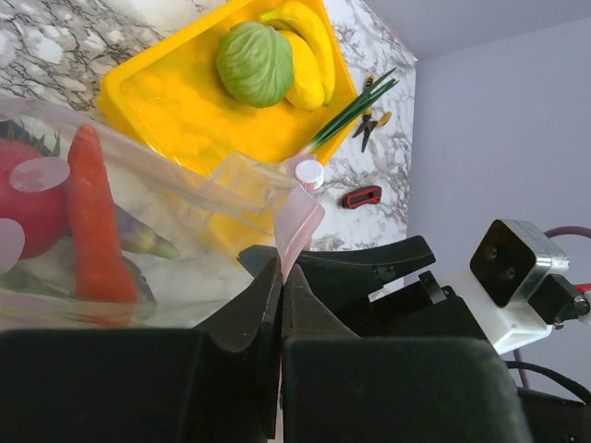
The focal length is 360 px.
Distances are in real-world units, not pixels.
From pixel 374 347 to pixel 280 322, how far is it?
61mm

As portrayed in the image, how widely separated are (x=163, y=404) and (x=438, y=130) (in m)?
1.012

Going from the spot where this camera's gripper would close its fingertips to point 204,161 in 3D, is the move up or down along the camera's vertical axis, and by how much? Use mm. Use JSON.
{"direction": "up", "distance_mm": 100}

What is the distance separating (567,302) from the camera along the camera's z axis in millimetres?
186

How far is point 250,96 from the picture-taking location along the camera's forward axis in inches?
17.13

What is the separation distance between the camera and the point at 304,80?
1.699ft

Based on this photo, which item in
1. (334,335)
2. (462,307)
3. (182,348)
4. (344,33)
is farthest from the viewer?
(344,33)

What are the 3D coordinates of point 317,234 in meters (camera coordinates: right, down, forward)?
(0.034, 0.016, 0.639)

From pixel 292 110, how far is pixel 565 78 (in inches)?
24.92

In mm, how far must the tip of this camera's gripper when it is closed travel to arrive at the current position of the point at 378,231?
692

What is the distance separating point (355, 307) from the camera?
0.233 meters

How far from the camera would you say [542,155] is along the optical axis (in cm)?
78.8

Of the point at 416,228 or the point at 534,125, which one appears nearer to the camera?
the point at 534,125

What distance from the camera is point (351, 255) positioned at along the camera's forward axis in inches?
8.79

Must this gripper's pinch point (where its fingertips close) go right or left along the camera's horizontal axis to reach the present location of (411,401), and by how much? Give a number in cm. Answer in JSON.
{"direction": "right", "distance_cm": 1.6}

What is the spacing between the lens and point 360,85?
741 millimetres

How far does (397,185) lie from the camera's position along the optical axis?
34.88 inches

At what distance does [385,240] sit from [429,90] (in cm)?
43.5

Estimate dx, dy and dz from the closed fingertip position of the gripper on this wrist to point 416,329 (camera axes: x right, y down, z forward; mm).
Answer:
(74, 41, 58)

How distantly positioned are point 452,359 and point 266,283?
8.5 centimetres

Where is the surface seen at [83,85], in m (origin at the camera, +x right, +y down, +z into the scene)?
(-0.207, -0.136, 0.345)

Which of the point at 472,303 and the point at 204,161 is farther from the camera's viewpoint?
the point at 204,161

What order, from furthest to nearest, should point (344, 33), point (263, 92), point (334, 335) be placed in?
point (344, 33) > point (263, 92) > point (334, 335)

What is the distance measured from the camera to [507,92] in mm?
840

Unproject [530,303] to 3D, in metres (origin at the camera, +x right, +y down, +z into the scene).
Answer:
(0.130, 0.043, 0.201)

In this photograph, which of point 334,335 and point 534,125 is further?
point 534,125

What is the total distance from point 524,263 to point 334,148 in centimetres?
40.2
